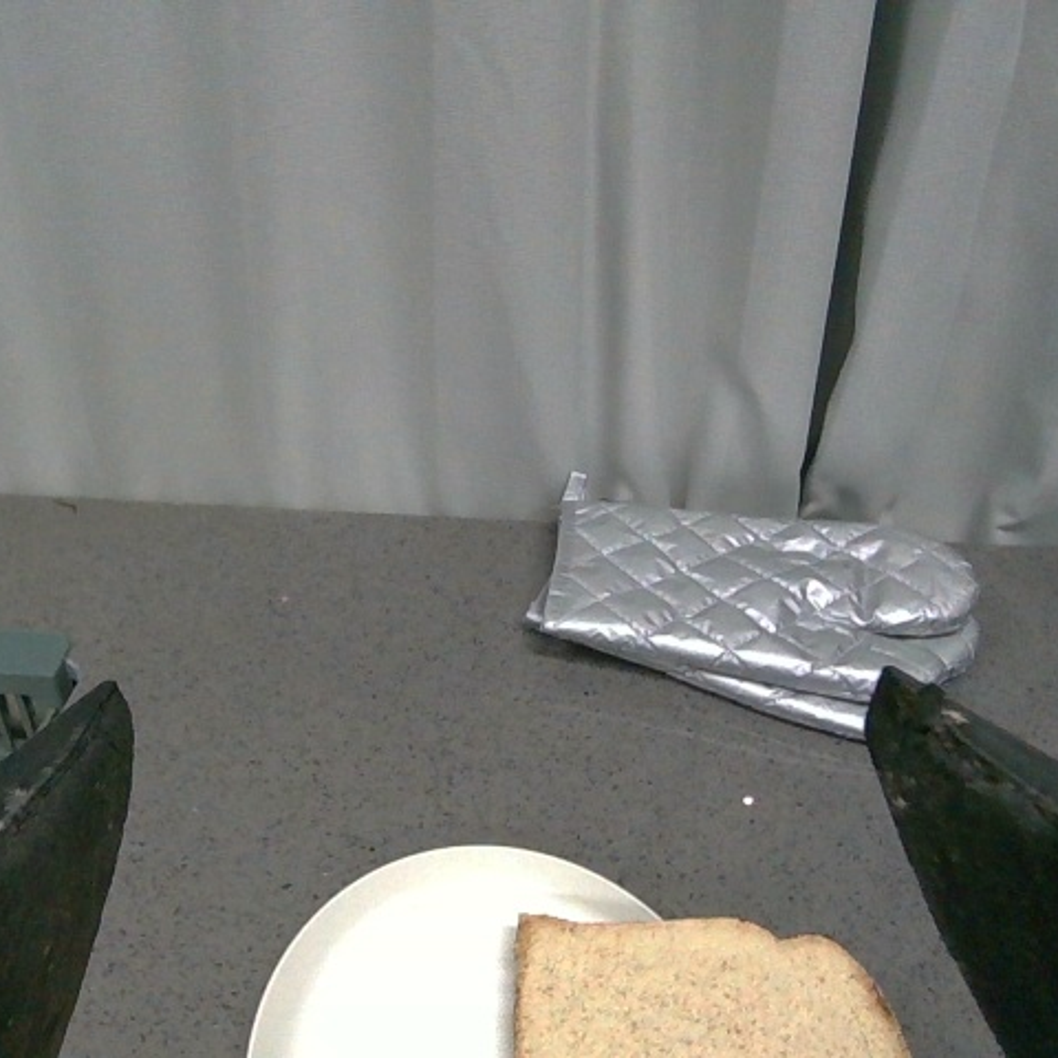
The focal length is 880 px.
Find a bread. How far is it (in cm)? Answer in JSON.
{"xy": [688, 986], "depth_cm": 33.1}
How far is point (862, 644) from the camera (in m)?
0.50
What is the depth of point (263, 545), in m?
0.62
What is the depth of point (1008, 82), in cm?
47.2
